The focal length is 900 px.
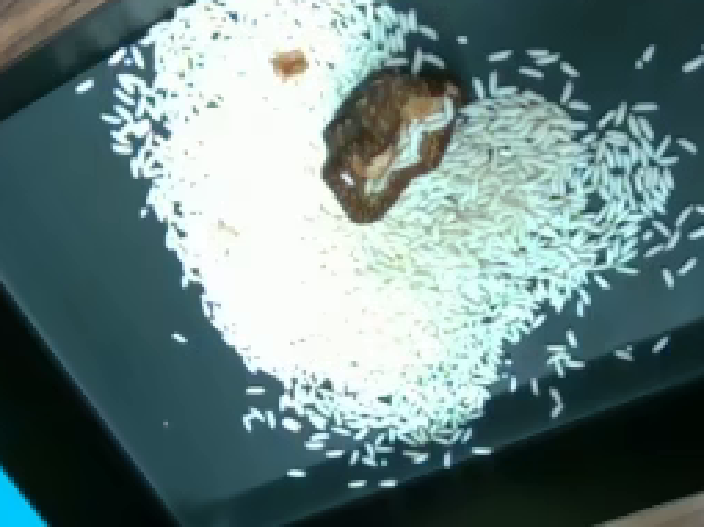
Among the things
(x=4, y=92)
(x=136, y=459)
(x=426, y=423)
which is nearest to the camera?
(x=4, y=92)

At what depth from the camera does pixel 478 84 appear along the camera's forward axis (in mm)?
245

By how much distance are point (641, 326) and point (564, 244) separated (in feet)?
0.119

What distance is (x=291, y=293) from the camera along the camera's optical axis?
0.278 meters

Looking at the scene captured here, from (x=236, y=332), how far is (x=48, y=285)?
0.063 metres

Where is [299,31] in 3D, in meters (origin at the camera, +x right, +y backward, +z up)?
(-0.014, -0.246, 0.062)

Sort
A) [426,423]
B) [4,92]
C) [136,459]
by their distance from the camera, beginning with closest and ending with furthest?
1. [4,92]
2. [426,423]
3. [136,459]

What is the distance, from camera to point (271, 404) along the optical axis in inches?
11.65

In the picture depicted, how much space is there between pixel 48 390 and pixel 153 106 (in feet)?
0.343

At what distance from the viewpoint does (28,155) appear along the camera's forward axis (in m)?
0.272

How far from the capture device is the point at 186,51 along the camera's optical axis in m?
0.253

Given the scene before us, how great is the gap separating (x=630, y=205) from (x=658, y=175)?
1.1 centimetres

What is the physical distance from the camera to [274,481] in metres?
0.309

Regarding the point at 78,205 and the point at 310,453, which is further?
the point at 310,453

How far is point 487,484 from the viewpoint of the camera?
0.288m

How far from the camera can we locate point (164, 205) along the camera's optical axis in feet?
0.893

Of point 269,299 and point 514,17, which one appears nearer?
point 514,17

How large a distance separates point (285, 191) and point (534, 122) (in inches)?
2.89

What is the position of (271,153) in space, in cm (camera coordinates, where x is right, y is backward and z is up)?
(-2.3, -26.1, 3.1)

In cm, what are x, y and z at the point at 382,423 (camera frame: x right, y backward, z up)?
(1.0, -29.3, -5.3)

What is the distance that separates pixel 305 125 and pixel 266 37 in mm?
26

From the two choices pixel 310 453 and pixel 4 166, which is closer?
pixel 4 166

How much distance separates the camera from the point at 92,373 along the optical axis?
301mm
